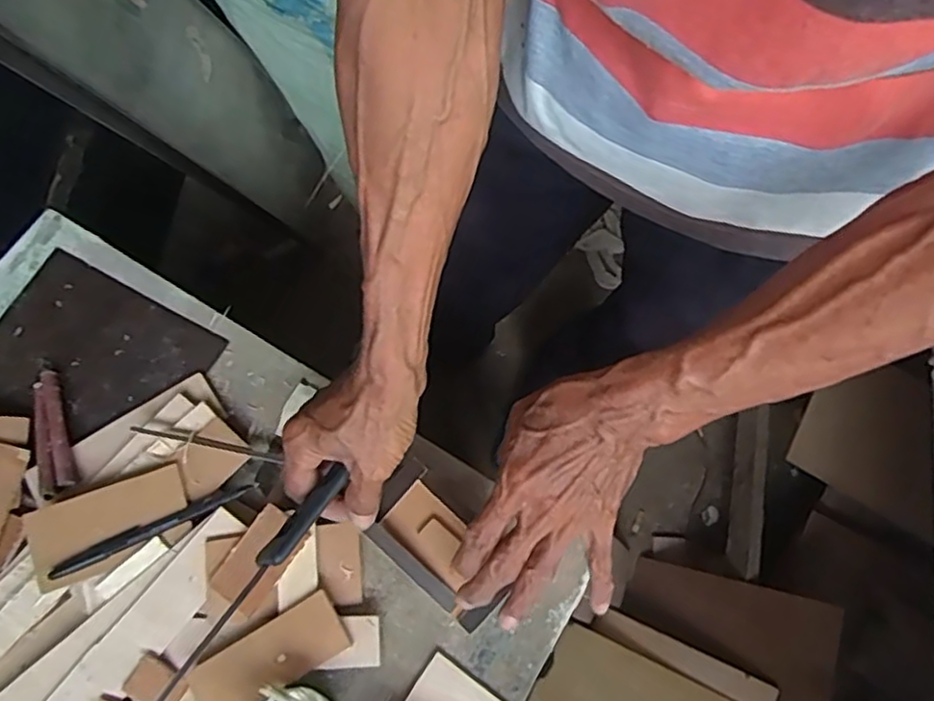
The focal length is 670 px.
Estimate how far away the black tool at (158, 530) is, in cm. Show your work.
Edge pixels: (48, 575), (254, 483)
Real size across the view ≈ 16.8 cm
Size in pixels = √((254 − 48)² + (575 − 483)²) = 226 px
Distance from the camera = focal length × real size ÷ size in pixels = 670 × 16.8 ÷ 226 = 49.8 cm
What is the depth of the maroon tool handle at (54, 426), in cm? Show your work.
Edge pixels: (44, 369), (60, 492)
Real size across the view ≈ 9.8 cm
Size in pixels = √((60 − 44)² + (492 − 369)²) = 124 px
Distance from the camera = focal length × real size ÷ size in pixels = 670 × 9.8 ÷ 124 = 53.0 cm
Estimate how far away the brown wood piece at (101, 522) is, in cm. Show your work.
Edge pixels: (30, 555), (187, 501)
Real size across the view ≈ 12.4 cm
Size in pixels = √((187 − 30)² + (555 − 501)²) = 166 px
Distance from the camera = focal length × real size ÷ size in pixels = 670 × 12.4 ÷ 166 = 50.0 cm
